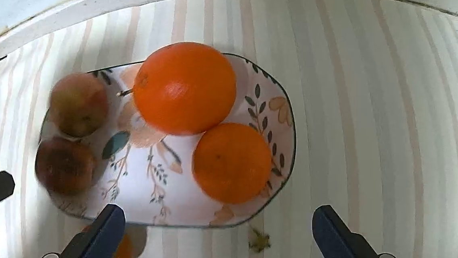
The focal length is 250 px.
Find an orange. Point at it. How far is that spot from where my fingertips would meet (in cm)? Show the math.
Where the fingertips would meet: at (218, 207), depth ≈ 12.9 cm
Orange: at (231, 156), depth ≈ 17.4 cm
Forward = object depth - fingertip depth = 17.4 - 12.9 = 4.5 cm
Right of the fingertips ≈ 0.9 cm
Down from the fingertips ≈ -2.4 cm
Distance = sqrt(forward^2 + right^2 + down^2) = sqrt(4.5^2 + 0.9^2 + (-2.4)^2) = 5.2 cm
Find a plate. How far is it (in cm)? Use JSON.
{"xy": [142, 173], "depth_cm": 23.4}
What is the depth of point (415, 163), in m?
0.20
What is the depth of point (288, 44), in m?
0.25
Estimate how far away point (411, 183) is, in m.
0.20
